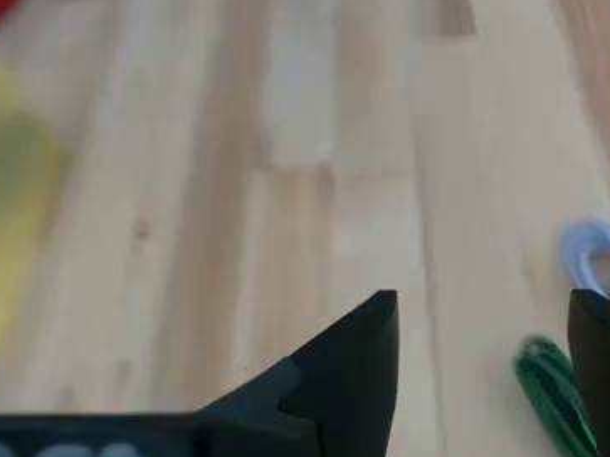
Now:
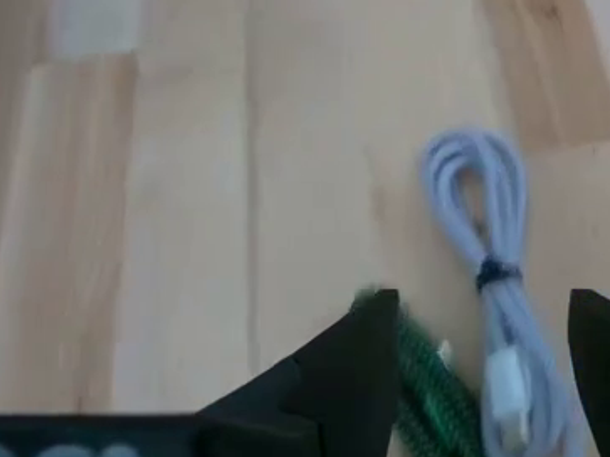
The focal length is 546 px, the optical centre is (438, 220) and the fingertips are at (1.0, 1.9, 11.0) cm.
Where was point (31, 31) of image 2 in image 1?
[251, 144]
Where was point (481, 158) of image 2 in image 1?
[609, 242]
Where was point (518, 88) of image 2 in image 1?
out of view
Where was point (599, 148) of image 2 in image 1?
out of view
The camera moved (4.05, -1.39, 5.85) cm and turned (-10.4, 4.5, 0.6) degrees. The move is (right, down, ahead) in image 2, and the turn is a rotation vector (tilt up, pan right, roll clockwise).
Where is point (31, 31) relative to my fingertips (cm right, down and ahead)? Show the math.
Same point in image 1: (251, 144)
Lens distortion: small
Corrected for the turn = (251, 144) rotated by (10.4, -4.5, -0.6) degrees = (191, 37)
Shift in x = 191 - 31 = 160 px
Pixels from centre = 191 - 438 = -247 px
Depth = (focal length * move right - pixels from centre * move ahead) / shift = (546 * 4.05 - (-247) * 5.85) / 160 = (2211.3 - (-1444.95)) / 160 = 3656.25 / 160 = 22.9 cm
Right of the camera: about -17.4 cm
Down from the camera: about -8.0 cm
From the fingertips = (right, down, depth) - fingertips = (-17.4, -8.0, 22.9) - (1.0, 1.9, 11.0) = (-18.4, -9.9, 11.9) cm
Between the fingers? no
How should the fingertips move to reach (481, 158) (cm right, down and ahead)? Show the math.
Same point in image 1: (609, 242)
Lens distortion: small
Corrected for the turn = (609, 242) rotated by (10.4, -4.5, -0.6) degrees = (564, 141)
Shift in x = 564 - 481 = 83 px
Pixels from centre = 564 - 438 = 126 px
Depth = (focal length * move right - pixels from centre * move ahead) / shift = (546 * 4.05 - 126 * 5.85) / 83 = (2211.3 - 737.1) / 83 = 1474.2 / 83 = 17.8 cm
Right of the camera = (x - centre x) * depth / focal length = (481 - 438) * 17.8 / 546 = 1.4 cm
Down from the camera = (y - centre y) * depth / focal length = (158 - 220) * 17.8 / 546 = -2.0 cm
From the fingertips = (right, down, depth) - fingertips = (1.4, -2.0, 17.8) - (1.0, 1.9, 11.0) = (0.4, -3.9, 6.8) cm
Between the fingers? no
